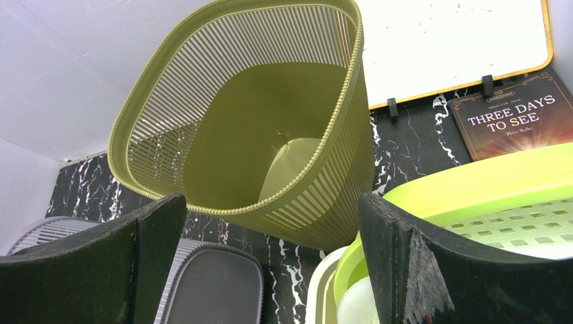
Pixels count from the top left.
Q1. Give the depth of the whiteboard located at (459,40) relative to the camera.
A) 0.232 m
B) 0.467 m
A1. B) 0.467 m

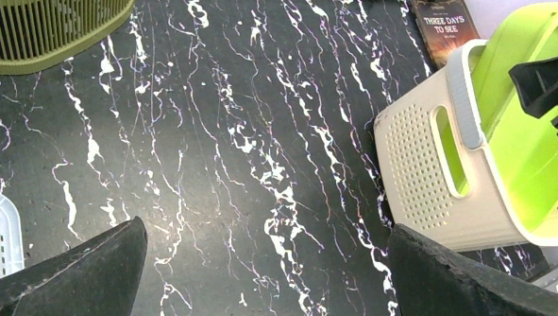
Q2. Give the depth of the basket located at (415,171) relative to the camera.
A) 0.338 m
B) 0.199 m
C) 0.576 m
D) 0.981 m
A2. C) 0.576 m

